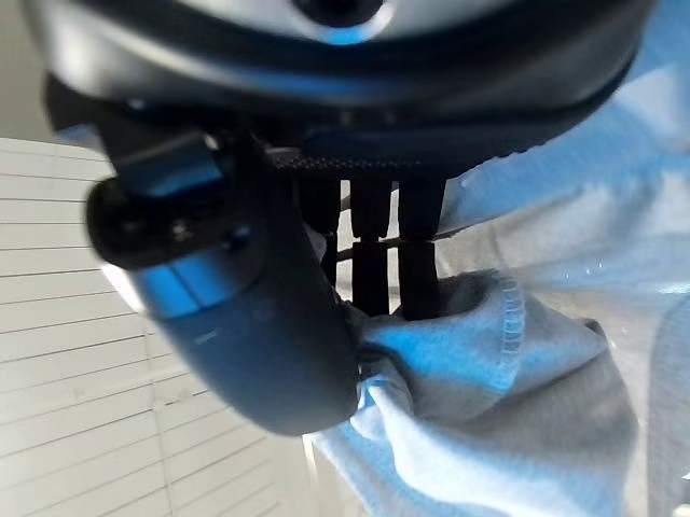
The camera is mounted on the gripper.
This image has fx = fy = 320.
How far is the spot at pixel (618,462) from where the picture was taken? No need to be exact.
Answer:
10 cm
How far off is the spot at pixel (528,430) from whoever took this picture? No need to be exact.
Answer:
9 cm
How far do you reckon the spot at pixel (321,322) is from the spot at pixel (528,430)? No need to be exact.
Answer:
7 cm
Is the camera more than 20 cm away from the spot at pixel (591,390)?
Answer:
nope
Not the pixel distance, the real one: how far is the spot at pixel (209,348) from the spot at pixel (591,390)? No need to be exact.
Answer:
11 cm
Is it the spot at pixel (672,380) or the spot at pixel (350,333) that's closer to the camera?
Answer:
the spot at pixel (350,333)
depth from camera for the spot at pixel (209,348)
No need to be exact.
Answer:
7 cm
